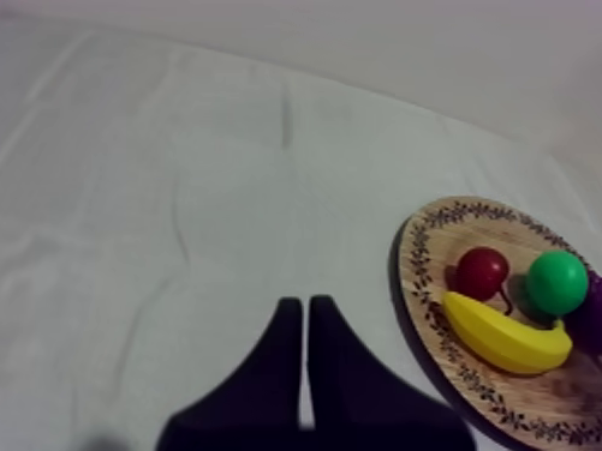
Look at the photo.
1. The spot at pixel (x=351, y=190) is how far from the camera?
~48.3 cm
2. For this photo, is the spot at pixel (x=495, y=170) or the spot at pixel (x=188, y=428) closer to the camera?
The spot at pixel (x=188, y=428)
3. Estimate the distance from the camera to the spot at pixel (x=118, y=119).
~46.8 cm
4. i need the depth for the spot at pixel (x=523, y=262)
~47.1 cm
